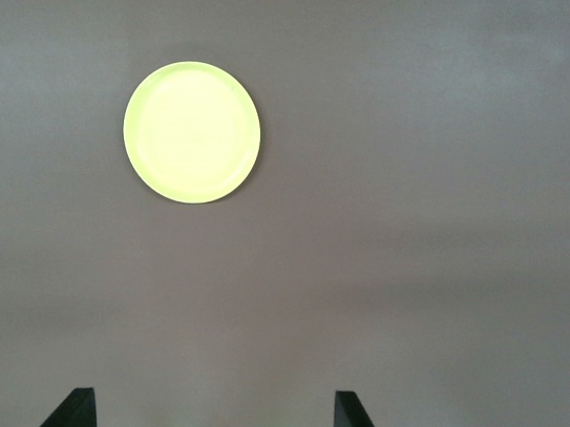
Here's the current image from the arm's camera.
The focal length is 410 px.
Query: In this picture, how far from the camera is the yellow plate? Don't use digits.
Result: Fifty-six centimetres
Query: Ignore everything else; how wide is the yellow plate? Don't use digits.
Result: Nineteen centimetres
